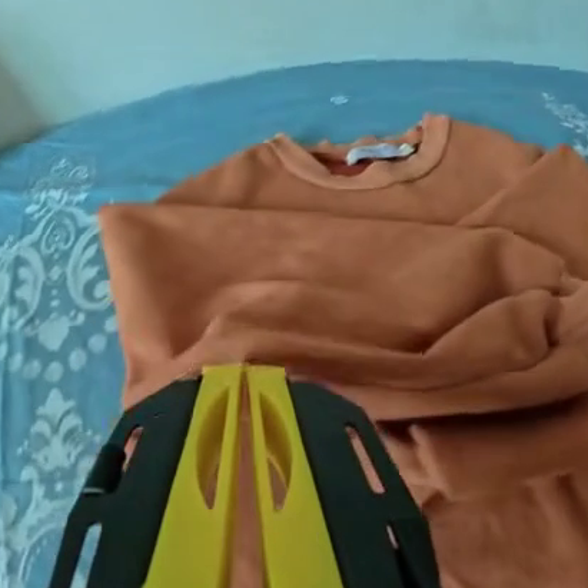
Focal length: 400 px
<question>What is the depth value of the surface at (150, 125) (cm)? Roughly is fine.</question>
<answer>Approx. 59 cm</answer>
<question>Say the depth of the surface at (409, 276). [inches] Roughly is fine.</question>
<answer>Approx. 14 in</answer>
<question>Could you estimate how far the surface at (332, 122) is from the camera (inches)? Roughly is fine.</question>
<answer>Approx. 22 in</answer>
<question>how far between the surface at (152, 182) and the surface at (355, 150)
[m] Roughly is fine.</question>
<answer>Approx. 0.26 m</answer>
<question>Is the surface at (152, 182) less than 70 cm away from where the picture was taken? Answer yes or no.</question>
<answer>Yes</answer>
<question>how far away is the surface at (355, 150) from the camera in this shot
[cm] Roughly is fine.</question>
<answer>Approx. 49 cm</answer>
